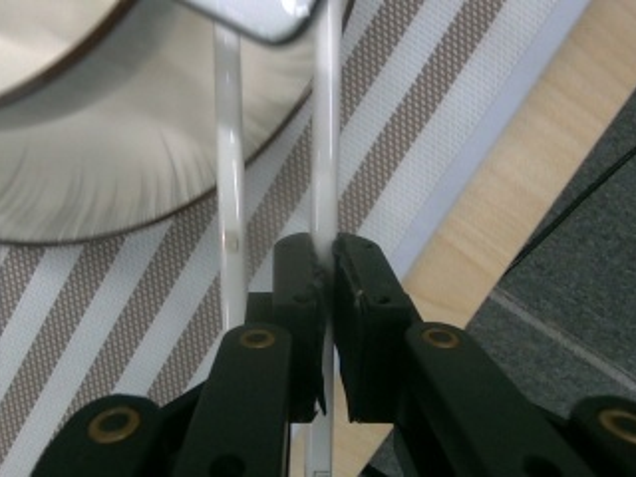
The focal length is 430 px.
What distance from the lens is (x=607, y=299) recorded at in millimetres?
889

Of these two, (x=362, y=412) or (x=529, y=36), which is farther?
(x=529, y=36)

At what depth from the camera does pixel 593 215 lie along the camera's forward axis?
2.831 ft

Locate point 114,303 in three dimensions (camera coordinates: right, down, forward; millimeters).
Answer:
(-74, 23, 151)

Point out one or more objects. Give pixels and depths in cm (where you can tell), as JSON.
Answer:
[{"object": "white plate", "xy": [62, 150], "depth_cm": 13.2}, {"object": "thin white chopstick", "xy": [322, 150]}, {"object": "striped placemat", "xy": [161, 328], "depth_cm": 15.4}]

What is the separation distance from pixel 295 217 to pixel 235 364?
9.4cm

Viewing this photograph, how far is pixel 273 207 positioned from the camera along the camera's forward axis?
0.496 ft

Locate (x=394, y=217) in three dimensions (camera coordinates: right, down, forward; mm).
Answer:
(27, -7, 156)

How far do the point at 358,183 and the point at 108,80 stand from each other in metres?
0.088

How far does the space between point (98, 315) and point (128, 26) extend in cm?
10.9

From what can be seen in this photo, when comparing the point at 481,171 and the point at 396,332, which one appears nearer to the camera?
the point at 396,332

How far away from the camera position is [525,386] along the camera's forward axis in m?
0.900

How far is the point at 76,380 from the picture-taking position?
15.3 centimetres

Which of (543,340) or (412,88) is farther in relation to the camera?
(543,340)

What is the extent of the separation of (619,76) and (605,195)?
2.649ft

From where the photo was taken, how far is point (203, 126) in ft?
0.435

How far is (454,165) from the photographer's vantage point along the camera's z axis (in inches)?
6.11

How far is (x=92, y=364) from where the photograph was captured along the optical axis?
0.502ft
